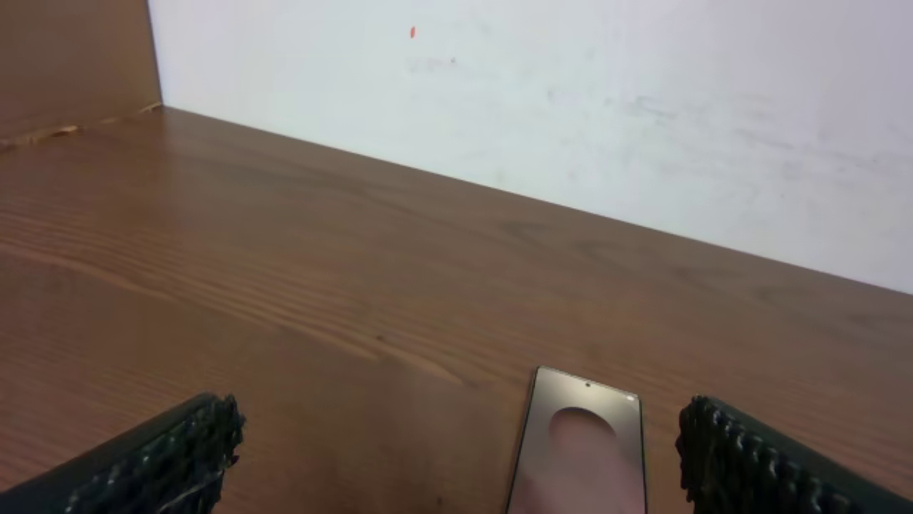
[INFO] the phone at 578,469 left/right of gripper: right
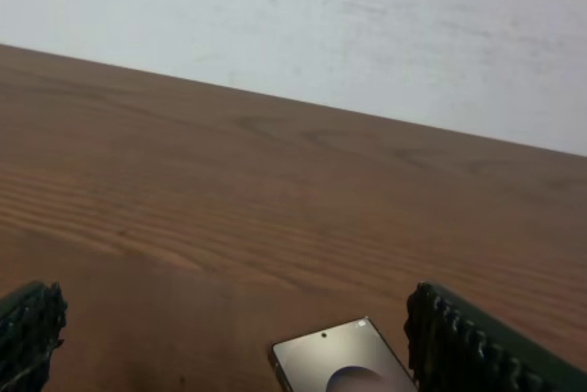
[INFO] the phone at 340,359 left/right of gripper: right
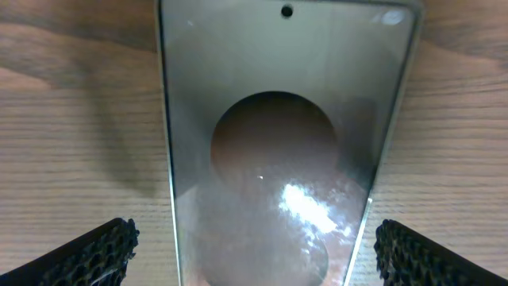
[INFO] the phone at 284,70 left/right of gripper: right
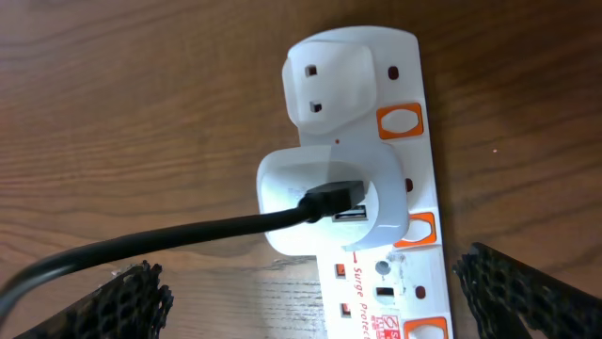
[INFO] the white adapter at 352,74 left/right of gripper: right
